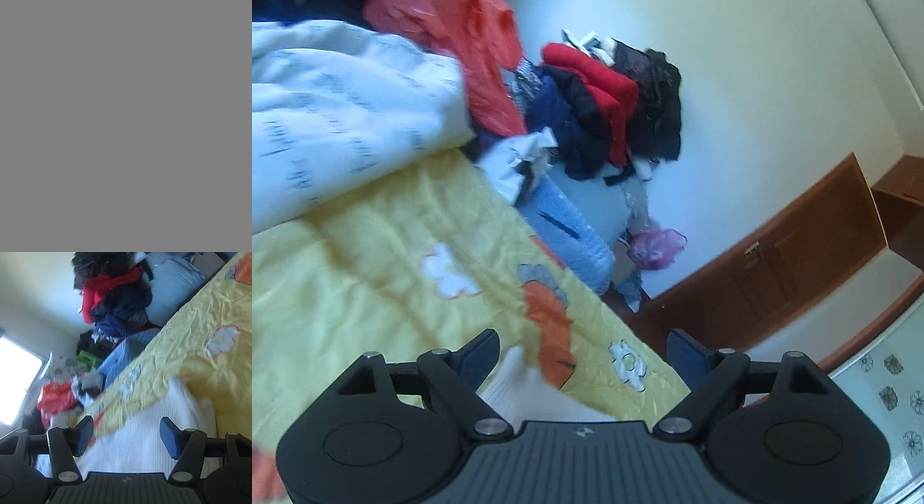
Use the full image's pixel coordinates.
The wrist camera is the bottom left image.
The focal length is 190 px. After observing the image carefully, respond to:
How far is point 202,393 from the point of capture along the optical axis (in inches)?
9.46

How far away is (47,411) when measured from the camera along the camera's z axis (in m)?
1.03

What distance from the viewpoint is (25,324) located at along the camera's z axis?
8.334 ft

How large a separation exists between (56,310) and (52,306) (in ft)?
0.27

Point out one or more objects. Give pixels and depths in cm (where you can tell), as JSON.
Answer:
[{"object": "bright window", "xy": [0, 379]}, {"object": "small white ribbed garment", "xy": [149, 434], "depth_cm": 27.4}]

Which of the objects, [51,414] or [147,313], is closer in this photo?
[51,414]

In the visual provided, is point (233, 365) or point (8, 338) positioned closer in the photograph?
point (233, 365)

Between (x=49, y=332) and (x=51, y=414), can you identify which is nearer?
(x=51, y=414)

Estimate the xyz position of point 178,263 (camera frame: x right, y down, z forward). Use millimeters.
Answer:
(403, -881, 1263)

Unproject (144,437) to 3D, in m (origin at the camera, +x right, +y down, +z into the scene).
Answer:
(0.027, 0.090, 0.284)

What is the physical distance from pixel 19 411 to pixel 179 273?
2.21 metres

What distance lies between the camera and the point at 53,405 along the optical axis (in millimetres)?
1014

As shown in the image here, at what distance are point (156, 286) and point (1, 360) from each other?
2.10 m

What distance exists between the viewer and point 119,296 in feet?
4.54

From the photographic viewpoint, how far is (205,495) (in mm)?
46

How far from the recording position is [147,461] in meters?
0.24

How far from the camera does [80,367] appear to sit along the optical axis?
216.4 centimetres

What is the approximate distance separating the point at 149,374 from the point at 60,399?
2.372ft
